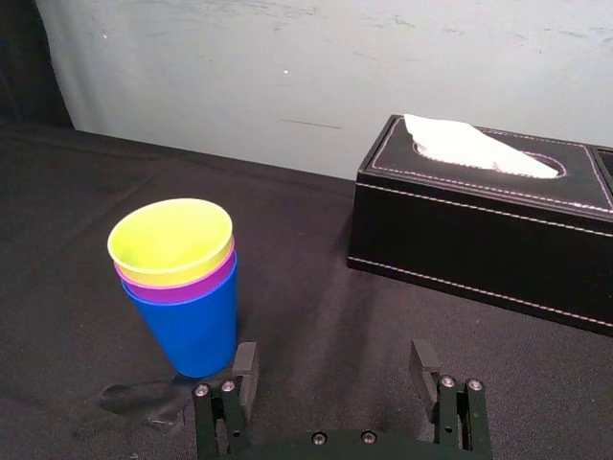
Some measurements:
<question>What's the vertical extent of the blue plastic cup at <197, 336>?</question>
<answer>7.8 cm</answer>
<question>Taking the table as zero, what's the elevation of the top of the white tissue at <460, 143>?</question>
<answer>11.1 cm</answer>
